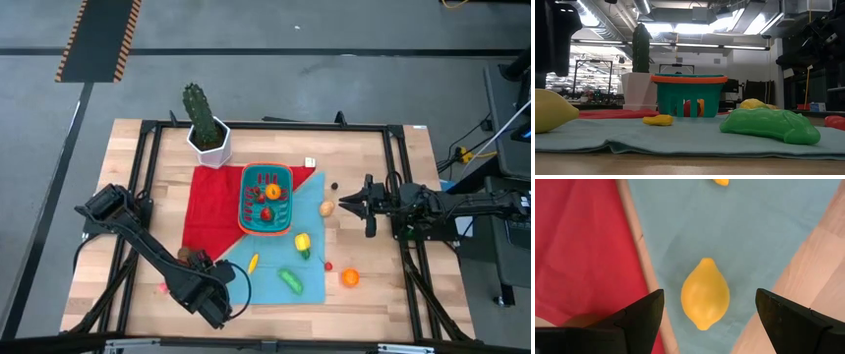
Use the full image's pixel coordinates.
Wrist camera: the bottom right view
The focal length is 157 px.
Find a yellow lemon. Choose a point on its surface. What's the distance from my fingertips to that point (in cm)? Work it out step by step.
Where the fingertips would meet: pixel (705, 295), depth ≈ 11.0 cm
Yellow lemon: pixel (704, 294), depth ≈ 12.9 cm
Ahead = object depth - fingertip depth = 12.9 - 11.0 = 1.9 cm
Right of the fingertips ≈ 0.1 cm
Down from the fingertips ≈ 0.2 cm
Distance = √(ahead² + right² + down²) = √(1.9² + 0.1² + 0.2²) = 1.9 cm
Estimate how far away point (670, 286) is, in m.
0.16
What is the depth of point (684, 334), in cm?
16.7
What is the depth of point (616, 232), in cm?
16.2
